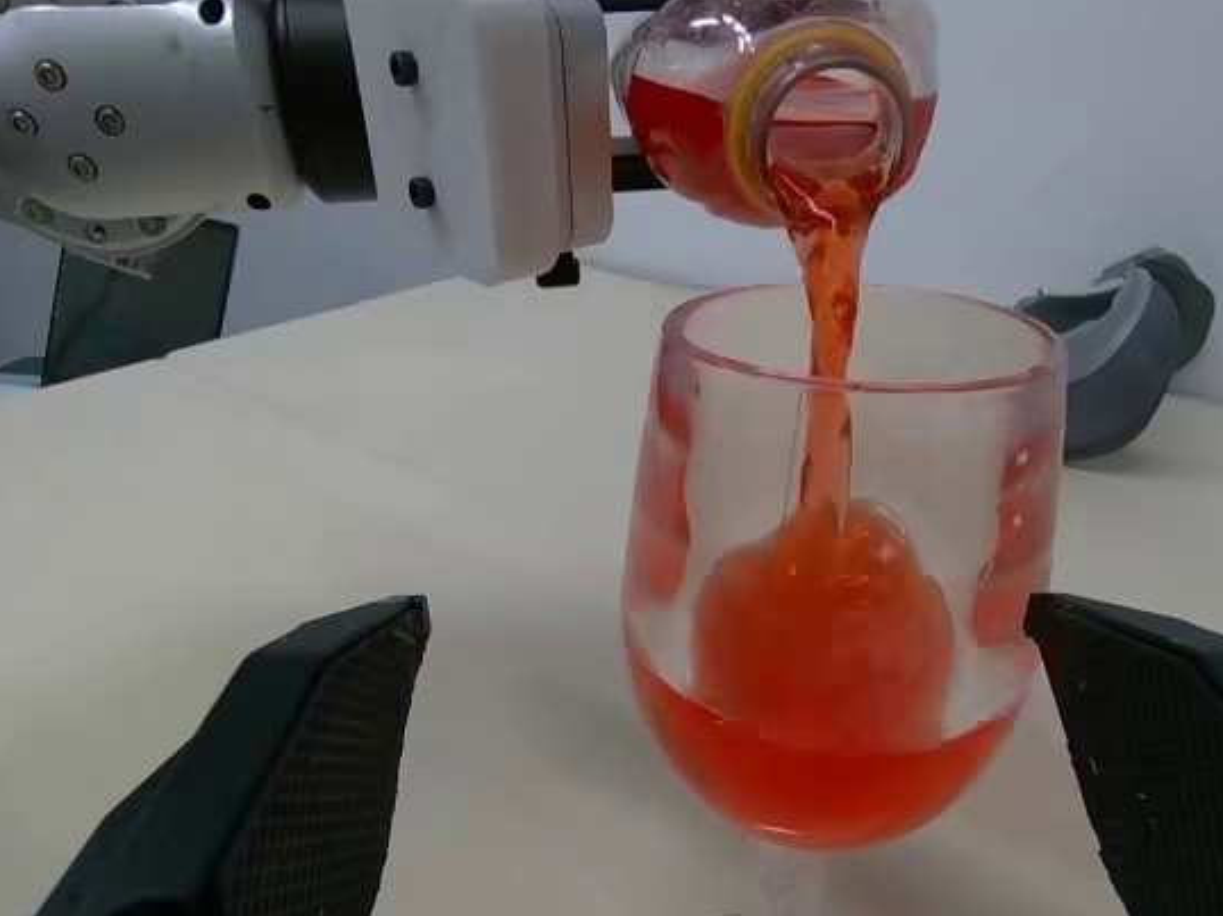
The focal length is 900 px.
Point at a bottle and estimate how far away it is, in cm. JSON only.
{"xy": [737, 85], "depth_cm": 13.9}
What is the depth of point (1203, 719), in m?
0.072
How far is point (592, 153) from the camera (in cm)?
16.0
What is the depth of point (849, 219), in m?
0.143
